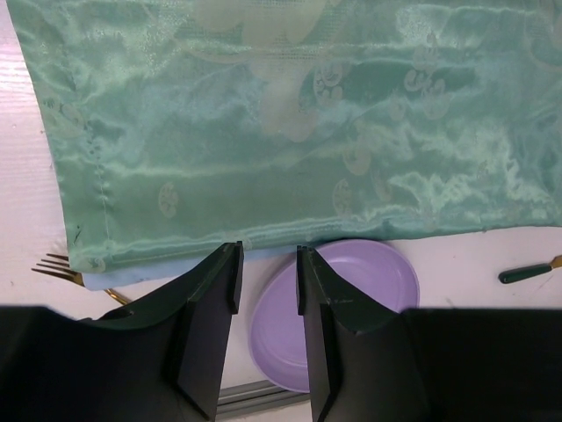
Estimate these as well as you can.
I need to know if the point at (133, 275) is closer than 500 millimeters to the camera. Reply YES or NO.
YES.
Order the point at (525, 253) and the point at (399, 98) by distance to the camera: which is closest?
The point at (399, 98).
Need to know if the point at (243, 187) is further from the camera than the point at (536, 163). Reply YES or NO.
NO.
